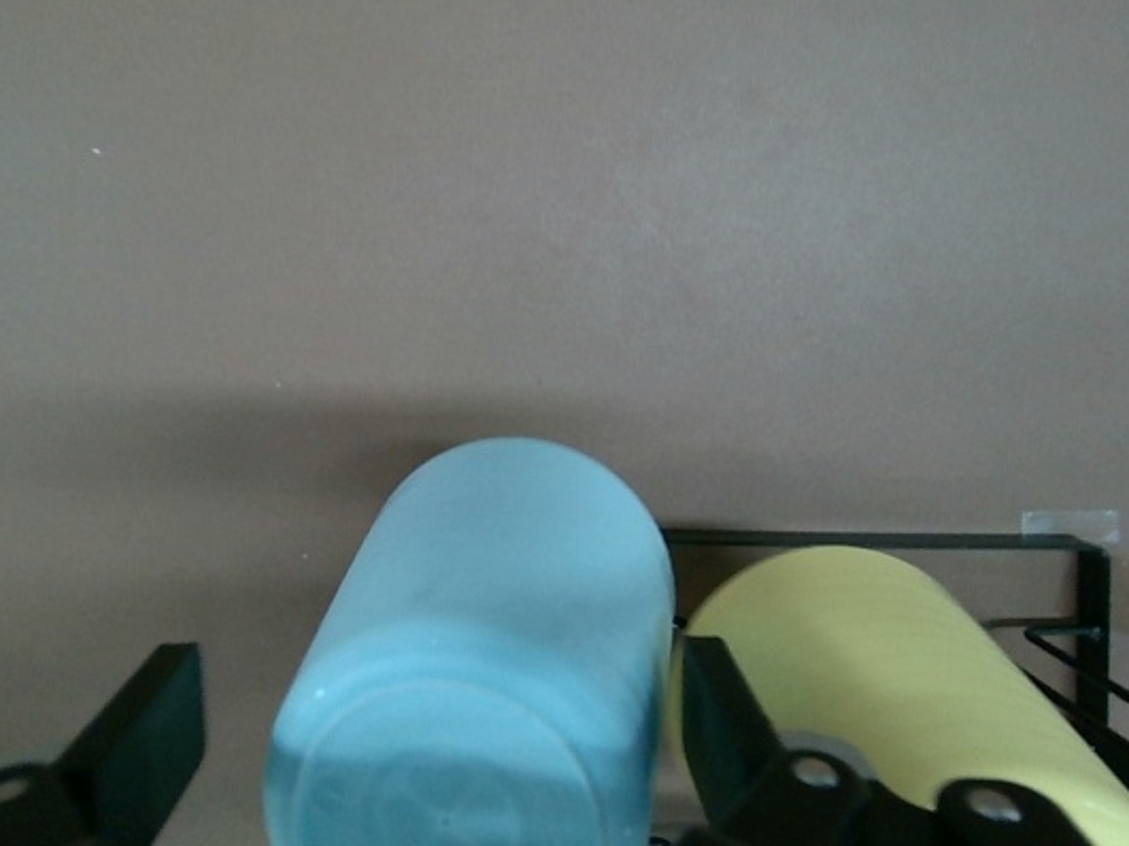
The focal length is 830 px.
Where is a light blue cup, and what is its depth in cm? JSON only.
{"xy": [475, 702], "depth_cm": 12.9}
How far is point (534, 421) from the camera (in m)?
0.276
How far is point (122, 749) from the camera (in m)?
0.118
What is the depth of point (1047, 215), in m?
0.268
